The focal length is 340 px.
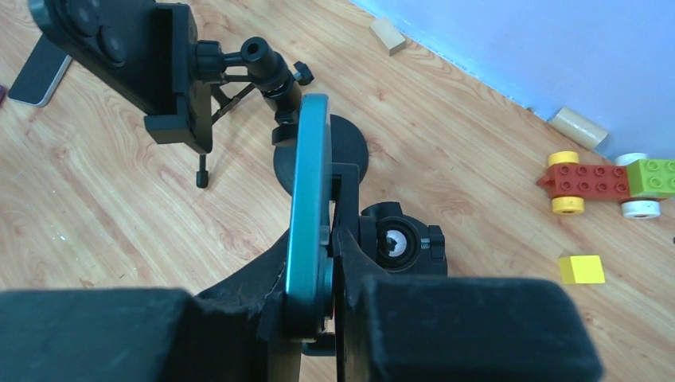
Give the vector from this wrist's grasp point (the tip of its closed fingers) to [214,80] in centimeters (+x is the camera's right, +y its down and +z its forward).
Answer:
(-7.1, -8.8, 7.1)

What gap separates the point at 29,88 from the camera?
0.51m

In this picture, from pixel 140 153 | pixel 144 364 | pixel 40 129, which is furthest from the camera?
pixel 40 129

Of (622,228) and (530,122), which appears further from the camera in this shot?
(530,122)

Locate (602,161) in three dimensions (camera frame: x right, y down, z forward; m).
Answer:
(0.289, -0.030, 0.363)

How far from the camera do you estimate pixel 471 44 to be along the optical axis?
39.5cm

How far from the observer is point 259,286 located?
0.261 ft

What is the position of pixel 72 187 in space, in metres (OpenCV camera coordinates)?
(-0.350, -0.002, 0.453)

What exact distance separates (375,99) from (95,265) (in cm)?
40.0

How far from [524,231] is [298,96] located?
0.887 ft

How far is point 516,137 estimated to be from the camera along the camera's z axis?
38.4cm

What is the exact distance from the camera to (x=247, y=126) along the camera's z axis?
17.36 inches

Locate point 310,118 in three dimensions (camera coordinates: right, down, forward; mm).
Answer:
(-6, -19, 89)

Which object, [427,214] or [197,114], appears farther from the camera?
[427,214]

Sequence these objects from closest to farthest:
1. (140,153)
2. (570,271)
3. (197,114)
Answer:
(197,114), (570,271), (140,153)

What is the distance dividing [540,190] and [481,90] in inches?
5.34

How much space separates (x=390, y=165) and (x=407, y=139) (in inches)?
1.51

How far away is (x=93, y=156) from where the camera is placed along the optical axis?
1.518 feet

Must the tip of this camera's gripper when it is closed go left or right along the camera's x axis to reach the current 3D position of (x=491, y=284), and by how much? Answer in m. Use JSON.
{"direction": "right", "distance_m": 0.022}

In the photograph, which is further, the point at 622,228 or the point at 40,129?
the point at 40,129

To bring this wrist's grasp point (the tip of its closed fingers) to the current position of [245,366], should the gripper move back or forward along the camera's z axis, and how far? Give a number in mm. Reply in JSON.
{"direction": "back", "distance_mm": 93}

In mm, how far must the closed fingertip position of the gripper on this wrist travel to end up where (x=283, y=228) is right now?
251

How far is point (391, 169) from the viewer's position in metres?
0.40

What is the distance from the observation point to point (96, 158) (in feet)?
1.51

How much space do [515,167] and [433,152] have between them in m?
0.09

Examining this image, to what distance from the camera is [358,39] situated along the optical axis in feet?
1.49

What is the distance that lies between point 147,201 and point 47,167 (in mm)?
173
